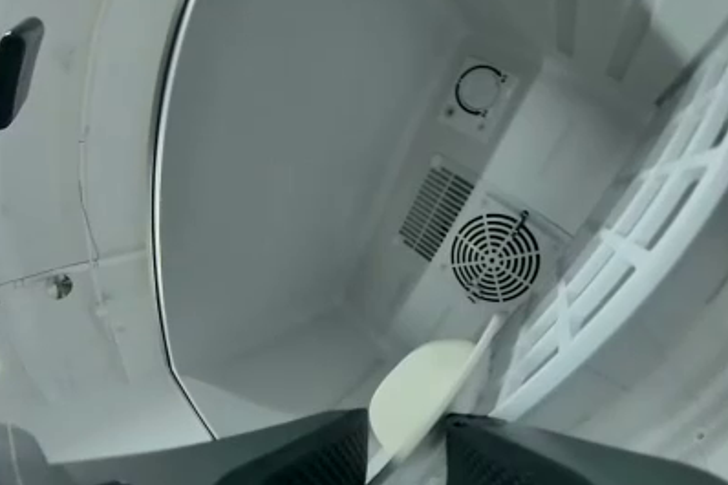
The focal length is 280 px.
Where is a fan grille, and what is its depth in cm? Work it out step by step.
Location: (494, 255)
Endpoints: (449, 259), (542, 259)
Apparent size = 542 - 449 = 93 px
Actual size ≈ 8.4 cm
Distance = focal length · actual size / apparent size = 280 · 8.4 / 93 = 25.3 cm
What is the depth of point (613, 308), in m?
0.06
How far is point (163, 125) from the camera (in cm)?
10.0
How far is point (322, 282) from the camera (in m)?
0.29
